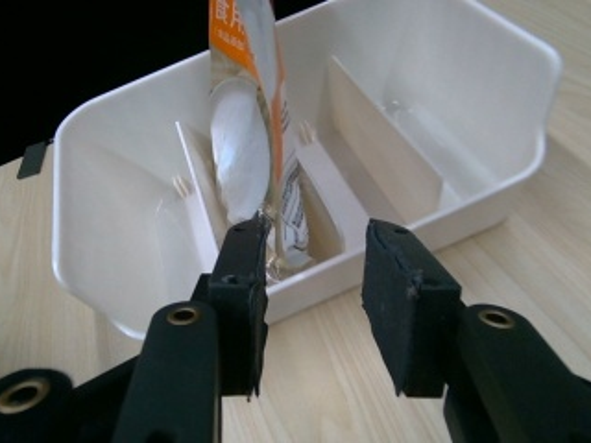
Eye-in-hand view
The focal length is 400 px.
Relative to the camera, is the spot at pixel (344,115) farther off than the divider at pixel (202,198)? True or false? true
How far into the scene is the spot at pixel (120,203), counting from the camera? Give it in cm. around 25.5 centimeters
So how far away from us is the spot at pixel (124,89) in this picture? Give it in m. around 0.233 meters
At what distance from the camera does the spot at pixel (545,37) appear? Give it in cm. around 32.7 centimeters
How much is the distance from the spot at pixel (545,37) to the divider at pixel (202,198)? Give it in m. around 0.304 meters
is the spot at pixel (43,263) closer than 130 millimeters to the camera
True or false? false
